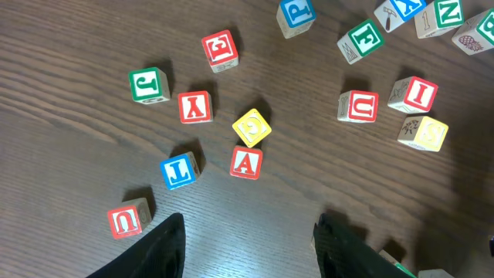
Q: In the wrist camera, up or down from the end effector centerline, how far is the block near (296, 15)? (Unit: centimetres)
A: About 7.4 centimetres up.
Q: sideways move needed to align with the plain yellow-faced cube near (251, 127)? (Unit: centimetres)
A: About 0.3 centimetres right, I think.
Q: With respect to the gripper, is the block near (296, 15) located on the left or on the right?
A: Pretty sure it's right.
Q: If the end effector travels 30 centimetres straight along where it's pointed, does it stop short of the plain yellow-faced cube near (251, 127)?
A: nope
